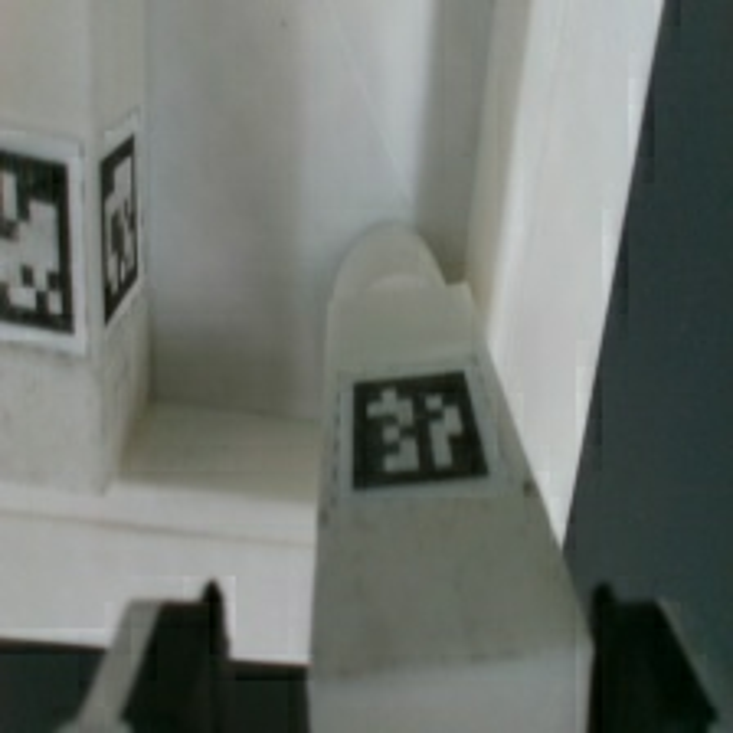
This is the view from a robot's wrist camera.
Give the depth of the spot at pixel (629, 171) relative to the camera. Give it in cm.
11.4 cm

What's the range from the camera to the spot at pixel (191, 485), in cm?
12.7 cm

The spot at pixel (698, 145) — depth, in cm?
14.3 cm

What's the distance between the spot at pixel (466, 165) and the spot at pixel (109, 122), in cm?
8.6 cm

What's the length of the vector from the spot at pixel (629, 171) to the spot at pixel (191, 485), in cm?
10.9 cm

